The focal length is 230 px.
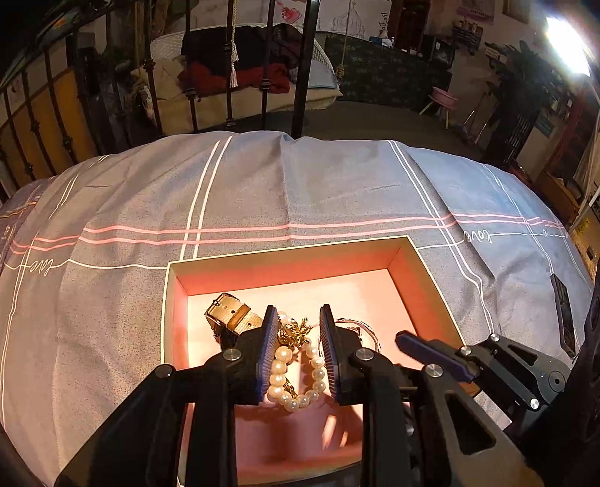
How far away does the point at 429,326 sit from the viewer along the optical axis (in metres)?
0.17

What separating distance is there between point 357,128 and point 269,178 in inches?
64.44

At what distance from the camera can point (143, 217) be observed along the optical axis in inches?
8.33

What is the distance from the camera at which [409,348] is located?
0.12 meters

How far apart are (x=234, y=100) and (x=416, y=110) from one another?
237.7cm

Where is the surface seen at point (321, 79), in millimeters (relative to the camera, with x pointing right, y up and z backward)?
(127, 987, -1037)

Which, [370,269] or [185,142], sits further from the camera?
[185,142]

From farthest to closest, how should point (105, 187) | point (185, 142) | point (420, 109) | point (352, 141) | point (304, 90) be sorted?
point (420, 109) > point (304, 90) > point (352, 141) > point (185, 142) > point (105, 187)

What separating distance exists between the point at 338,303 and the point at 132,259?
20.4 cm

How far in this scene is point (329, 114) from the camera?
1.67 metres

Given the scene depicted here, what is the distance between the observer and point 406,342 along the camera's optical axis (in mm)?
127

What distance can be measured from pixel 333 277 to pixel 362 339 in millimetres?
63

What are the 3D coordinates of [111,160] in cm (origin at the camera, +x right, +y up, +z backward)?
(-31.7, 15.6, -26.8)

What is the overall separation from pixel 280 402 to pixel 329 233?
0.17 m

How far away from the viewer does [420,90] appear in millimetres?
1940

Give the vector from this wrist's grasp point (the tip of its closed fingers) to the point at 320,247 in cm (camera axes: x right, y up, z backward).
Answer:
(1.5, 3.8, -4.1)

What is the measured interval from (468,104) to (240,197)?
3.18m

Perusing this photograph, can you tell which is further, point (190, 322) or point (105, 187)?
point (105, 187)

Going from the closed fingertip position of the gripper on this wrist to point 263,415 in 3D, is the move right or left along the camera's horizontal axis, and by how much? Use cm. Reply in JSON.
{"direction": "left", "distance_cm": 2.5}

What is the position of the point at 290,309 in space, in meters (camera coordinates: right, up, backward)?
(-0.008, -0.047, -0.186)

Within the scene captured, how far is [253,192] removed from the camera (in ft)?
0.84

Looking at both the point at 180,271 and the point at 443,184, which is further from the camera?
the point at 443,184

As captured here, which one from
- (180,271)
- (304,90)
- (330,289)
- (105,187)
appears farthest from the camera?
(304,90)

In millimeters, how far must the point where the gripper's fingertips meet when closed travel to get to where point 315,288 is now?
72

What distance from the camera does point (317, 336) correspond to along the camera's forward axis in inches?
6.86

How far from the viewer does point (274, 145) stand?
31.9cm

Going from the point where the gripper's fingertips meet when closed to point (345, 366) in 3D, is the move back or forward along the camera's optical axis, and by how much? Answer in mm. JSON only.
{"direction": "back", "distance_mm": 57}
